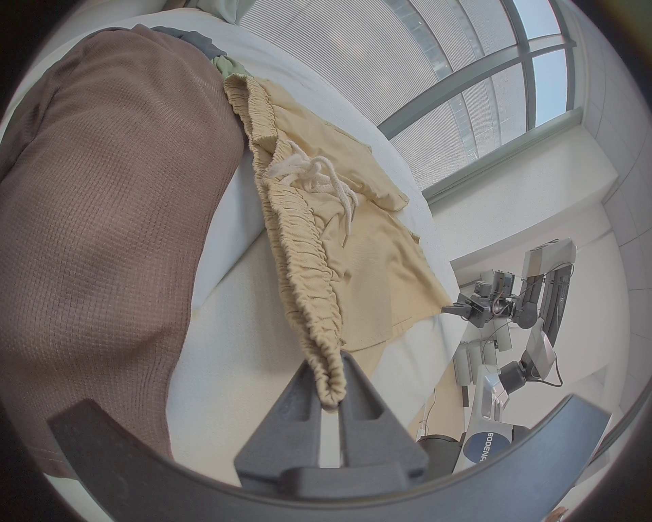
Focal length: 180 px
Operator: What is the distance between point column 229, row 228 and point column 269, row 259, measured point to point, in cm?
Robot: Around 4.1 cm.
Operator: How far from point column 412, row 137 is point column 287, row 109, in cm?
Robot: roughly 162.1 cm
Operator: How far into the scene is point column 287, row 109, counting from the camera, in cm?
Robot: Around 16.7 cm.
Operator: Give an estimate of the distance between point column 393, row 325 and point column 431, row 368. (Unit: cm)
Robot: About 19.8 cm, straight-line.
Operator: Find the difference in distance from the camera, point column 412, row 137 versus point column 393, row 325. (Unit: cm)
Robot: 101.4 cm.
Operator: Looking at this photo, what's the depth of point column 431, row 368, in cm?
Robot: It's roughly 29.8 cm from the lens.
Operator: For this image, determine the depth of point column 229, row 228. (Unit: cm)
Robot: Close to 12.4 cm.
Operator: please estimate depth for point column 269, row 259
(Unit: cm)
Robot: 14.5 cm.
